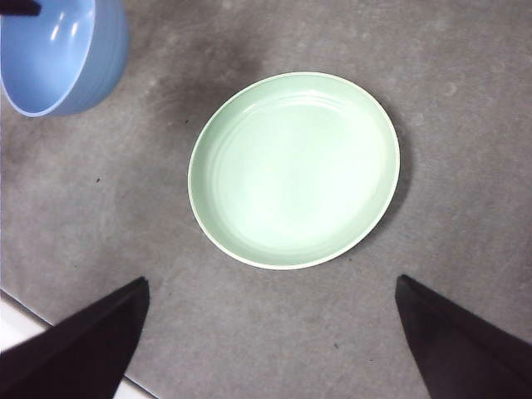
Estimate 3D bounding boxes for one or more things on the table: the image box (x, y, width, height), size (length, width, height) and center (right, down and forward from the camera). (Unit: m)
1. light green plate: [189, 72, 211, 197], [0.196, 0.192, 0.024], [0.022, -0.030, 0.362] m

